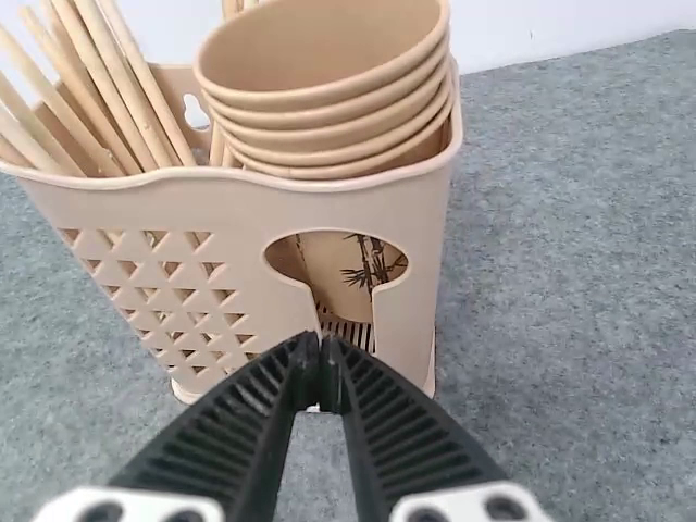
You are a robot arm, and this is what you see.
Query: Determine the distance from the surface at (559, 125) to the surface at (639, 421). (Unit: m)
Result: 0.218m
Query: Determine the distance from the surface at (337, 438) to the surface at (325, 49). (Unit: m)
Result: 0.171m
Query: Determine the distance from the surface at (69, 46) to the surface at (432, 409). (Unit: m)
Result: 0.162m
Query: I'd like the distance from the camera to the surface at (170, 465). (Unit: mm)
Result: 85mm
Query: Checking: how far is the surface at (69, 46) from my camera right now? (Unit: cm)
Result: 16.5cm
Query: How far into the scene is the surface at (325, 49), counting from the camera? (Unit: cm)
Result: 16.7cm
